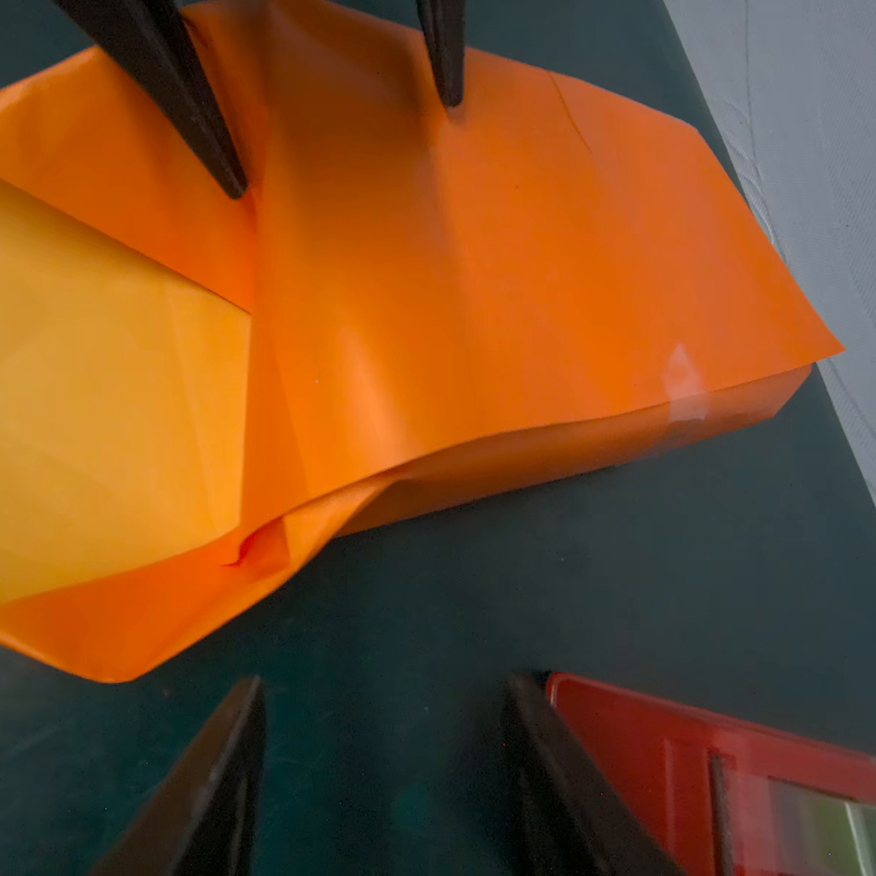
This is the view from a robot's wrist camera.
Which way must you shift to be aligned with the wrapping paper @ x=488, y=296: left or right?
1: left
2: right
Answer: 2
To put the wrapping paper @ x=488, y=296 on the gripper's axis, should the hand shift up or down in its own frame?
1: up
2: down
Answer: 1
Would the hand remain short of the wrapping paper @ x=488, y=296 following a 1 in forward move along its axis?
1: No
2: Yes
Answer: 2
